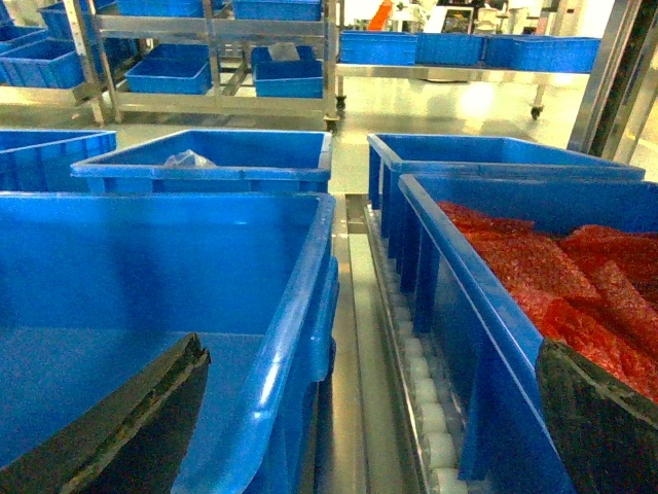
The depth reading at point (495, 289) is 9.6 in.
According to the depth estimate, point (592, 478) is 3.1 in from the camera.
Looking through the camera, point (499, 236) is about 20.2 in away.
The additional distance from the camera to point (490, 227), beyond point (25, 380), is 4.9 in.
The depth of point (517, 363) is 7.4 in.
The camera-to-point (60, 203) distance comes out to 16.0 in.
